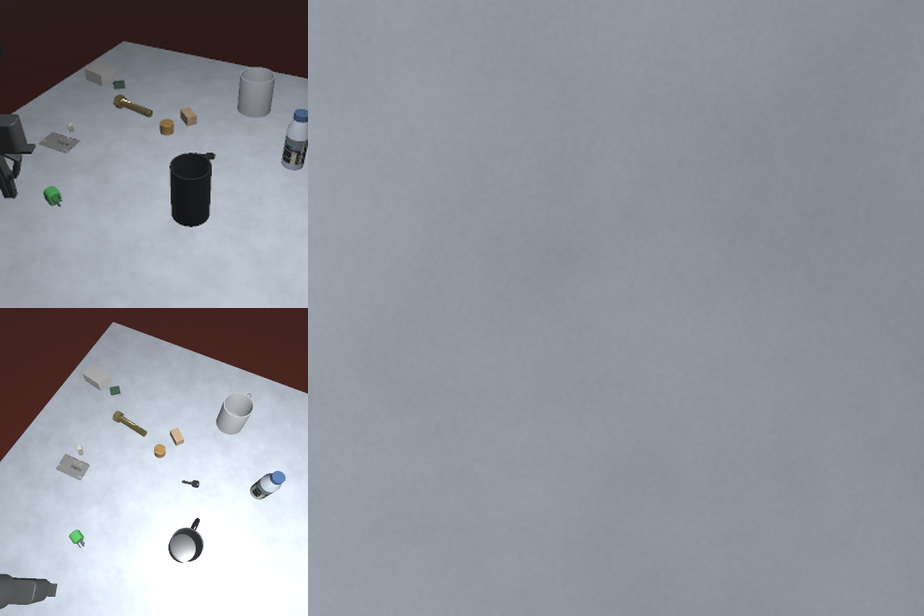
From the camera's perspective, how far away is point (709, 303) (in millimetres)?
209

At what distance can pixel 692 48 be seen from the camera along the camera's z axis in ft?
0.662

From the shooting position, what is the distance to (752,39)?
20.2 cm

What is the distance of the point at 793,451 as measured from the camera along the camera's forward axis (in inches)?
8.47

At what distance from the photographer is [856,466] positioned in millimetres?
217

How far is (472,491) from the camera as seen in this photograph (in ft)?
0.692

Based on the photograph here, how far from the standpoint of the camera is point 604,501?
0.213 m
